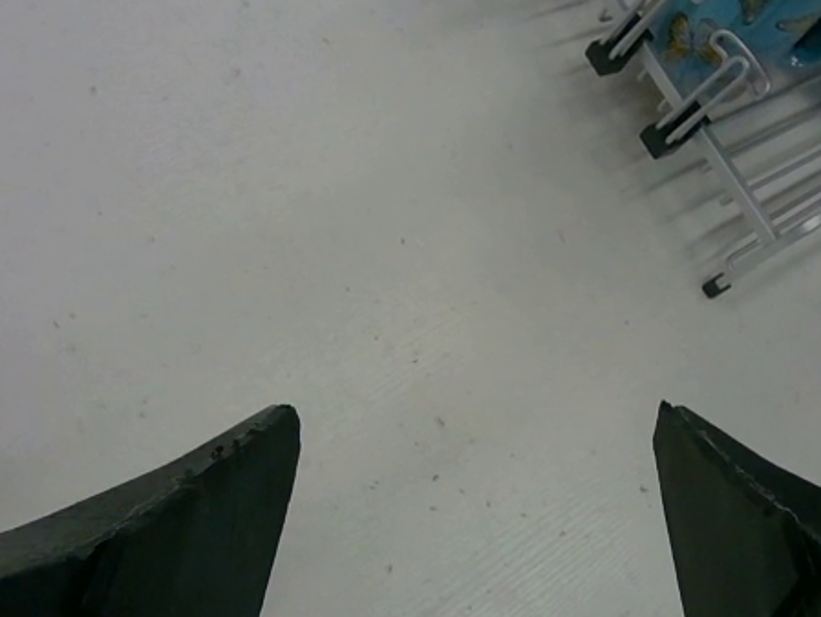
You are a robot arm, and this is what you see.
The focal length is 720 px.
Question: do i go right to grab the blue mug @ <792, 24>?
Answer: yes

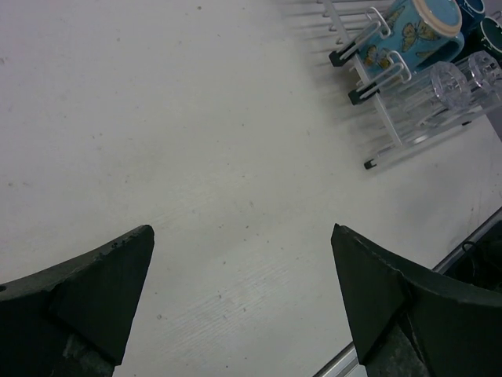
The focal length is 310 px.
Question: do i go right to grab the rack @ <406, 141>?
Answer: yes

